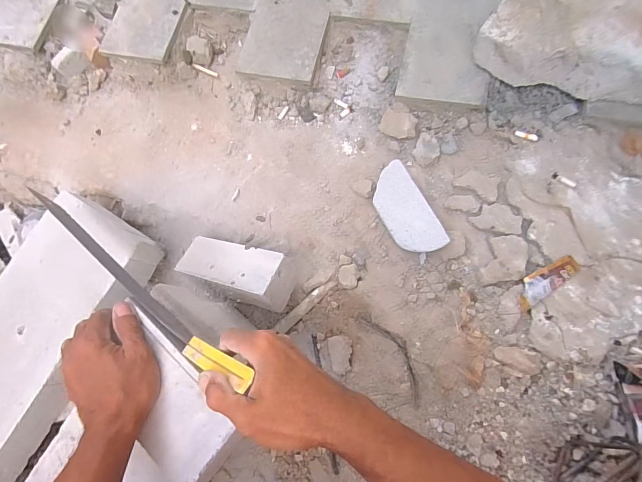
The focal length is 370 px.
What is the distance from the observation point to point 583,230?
552 millimetres

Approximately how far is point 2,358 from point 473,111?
0.85 metres

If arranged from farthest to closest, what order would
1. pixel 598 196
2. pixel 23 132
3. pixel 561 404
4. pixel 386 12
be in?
pixel 23 132, pixel 386 12, pixel 598 196, pixel 561 404

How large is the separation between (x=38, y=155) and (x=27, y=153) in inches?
0.99

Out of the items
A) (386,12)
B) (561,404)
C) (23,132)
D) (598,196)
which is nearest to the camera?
(561,404)

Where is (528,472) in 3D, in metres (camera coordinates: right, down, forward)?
(0.272, 0.303, 0.483)

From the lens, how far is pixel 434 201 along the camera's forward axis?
607 millimetres

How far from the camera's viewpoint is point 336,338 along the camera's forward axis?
1.930 ft

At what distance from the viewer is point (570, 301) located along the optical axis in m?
0.53

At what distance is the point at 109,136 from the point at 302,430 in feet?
2.34

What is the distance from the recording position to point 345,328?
0.60 m

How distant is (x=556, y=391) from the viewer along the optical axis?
0.49m

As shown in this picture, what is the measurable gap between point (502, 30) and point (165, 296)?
0.61 metres

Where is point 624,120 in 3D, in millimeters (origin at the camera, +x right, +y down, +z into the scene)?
(459, -182, 557)

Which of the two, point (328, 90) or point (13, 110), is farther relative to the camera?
point (13, 110)

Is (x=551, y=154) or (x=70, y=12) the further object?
(x=70, y=12)

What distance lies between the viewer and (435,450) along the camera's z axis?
28.8 cm

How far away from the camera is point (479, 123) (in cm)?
62.0

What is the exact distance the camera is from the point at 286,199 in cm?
66.0

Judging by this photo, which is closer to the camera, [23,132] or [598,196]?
[598,196]

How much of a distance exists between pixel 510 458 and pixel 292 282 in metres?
0.38

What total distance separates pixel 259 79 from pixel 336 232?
0.33 meters

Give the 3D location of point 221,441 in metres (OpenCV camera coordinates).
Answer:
(-0.101, 0.204, 0.379)
